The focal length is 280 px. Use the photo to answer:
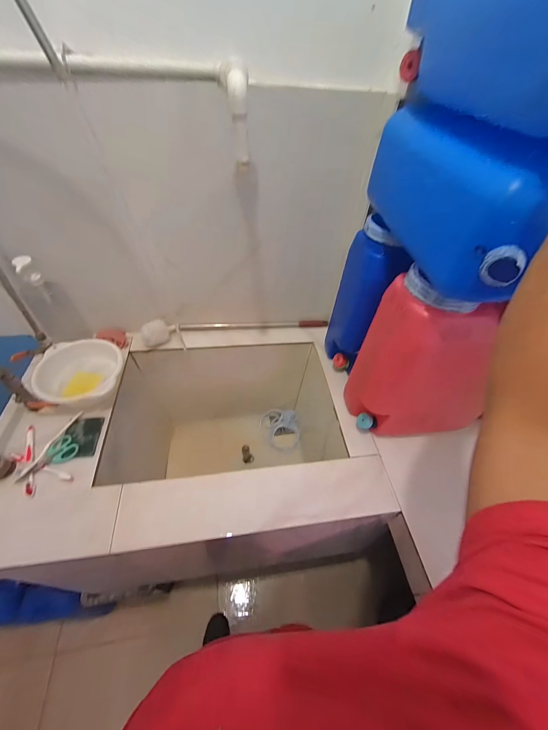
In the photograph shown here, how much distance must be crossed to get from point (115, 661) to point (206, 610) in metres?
0.352

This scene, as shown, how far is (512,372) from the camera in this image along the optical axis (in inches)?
9.84

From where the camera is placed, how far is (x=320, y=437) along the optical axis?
0.913 m

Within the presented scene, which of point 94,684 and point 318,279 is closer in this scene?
point 318,279

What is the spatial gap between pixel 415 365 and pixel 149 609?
55.21 inches

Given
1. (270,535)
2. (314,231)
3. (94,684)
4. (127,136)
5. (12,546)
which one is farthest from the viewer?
(94,684)

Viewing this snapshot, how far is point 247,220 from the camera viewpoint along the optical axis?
0.731 meters

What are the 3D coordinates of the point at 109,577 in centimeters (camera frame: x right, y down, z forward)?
(-51.2, 66.3, 88.4)

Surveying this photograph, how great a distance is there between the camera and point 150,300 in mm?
837

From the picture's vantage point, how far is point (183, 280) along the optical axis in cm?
82.5

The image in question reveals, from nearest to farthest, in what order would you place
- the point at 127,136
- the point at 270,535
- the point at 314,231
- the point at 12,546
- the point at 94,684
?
the point at 12,546, the point at 127,136, the point at 314,231, the point at 270,535, the point at 94,684

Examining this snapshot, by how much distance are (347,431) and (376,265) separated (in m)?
0.404

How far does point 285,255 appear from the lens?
82.6 cm

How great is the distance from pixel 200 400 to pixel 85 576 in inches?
24.96

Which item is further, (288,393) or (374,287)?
(288,393)

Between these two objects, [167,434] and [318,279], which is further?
[167,434]

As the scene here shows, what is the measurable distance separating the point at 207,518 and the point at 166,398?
521mm

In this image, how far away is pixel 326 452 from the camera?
84.8 cm

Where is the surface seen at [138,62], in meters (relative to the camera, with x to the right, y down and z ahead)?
(-0.247, -0.552, 0.517)

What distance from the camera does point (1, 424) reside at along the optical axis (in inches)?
27.76

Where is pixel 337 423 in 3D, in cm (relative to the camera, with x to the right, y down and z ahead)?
(17.0, 15.7, 76.0)

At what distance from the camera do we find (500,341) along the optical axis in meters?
0.261

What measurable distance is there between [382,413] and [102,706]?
145.0 cm
